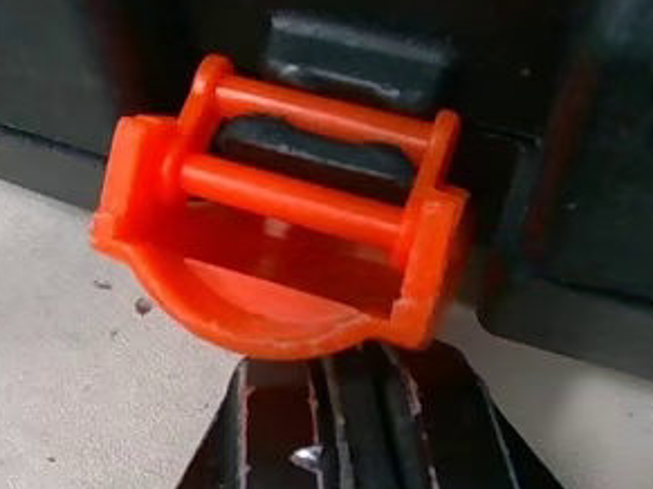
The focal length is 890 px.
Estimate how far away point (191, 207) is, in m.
0.069
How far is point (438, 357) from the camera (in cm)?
8.0
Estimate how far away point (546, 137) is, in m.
0.062
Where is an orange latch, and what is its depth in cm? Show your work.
Pixel: (288, 203)
Edge pixels: (250, 358), (313, 94)
Size in the image = √((313 − 250)² + (358 − 94)²) = 271 px
Physical size ≈ 2.0 cm
Distance = focal length × physical size / size in the image = 890 × 2.0 / 271 = 6.6 cm
